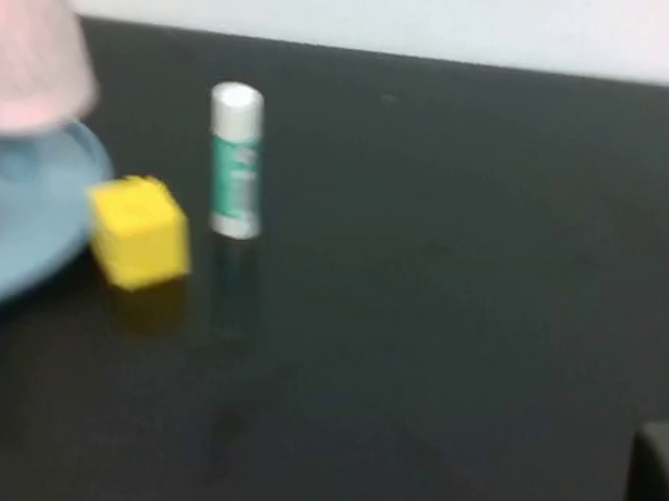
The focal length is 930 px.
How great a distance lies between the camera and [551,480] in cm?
33.9

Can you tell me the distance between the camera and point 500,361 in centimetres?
37.8

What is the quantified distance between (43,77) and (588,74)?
33.2 cm

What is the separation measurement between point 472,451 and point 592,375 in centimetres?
6.7

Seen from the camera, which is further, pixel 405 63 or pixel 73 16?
pixel 405 63

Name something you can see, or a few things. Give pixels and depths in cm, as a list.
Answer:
- yellow cube [139,232]: 37.1 cm

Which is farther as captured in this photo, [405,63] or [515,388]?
[405,63]

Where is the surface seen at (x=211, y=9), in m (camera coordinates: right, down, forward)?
(-0.072, -0.140, 0.538)

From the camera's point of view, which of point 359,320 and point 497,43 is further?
point 497,43

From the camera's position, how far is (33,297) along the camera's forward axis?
37.4cm

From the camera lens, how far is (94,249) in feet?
1.299

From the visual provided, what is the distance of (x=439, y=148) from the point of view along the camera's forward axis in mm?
483

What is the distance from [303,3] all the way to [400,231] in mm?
175

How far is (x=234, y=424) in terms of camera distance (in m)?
0.340

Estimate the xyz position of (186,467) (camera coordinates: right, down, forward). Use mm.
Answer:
(-51, 76, 325)

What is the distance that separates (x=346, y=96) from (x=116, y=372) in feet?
0.731

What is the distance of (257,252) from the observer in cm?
40.8

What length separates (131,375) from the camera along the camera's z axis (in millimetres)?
351
